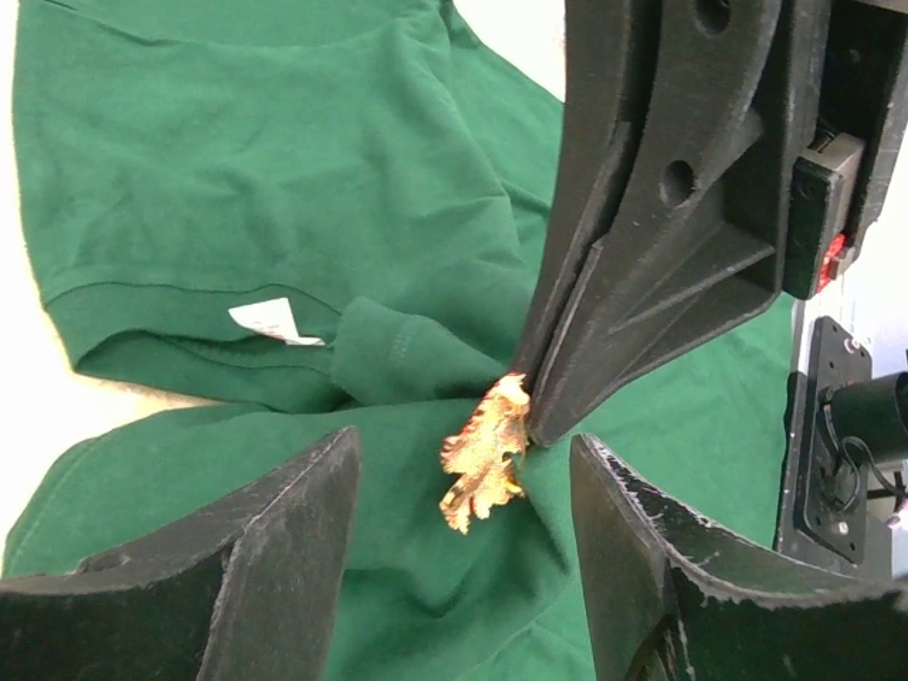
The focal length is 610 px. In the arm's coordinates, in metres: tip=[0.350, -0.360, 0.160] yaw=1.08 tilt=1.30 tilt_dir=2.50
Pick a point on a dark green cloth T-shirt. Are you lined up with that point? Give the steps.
Dark green cloth T-shirt: pixel (241, 170)
Spot straight below the gripper: (455, 448)
Gap right in the image ≈ -0.057 m
Gap up in the image ≈ 0.152 m
Image right, in the arm's axes = (cos(yaw), sin(yaw)) = (cos(1.08), sin(1.08)) = (0.471, 0.882)
Image up, in the arm's axes = (-sin(yaw), cos(yaw)) = (-0.882, 0.471)
Move = gap right · image right + gap up · image up = -0.057 · (0.471, 0.882) + 0.152 · (-0.882, 0.471) = (-0.161, 0.021) m
Goal = tip + move = (0.350, -0.360) + (-0.161, 0.021) = (0.189, -0.339) m
Length of the move = √((-0.161)² + 0.021²) = 0.162 m
Lined up (within 0.02 m)? 0.162 ≥ 0.02, so no
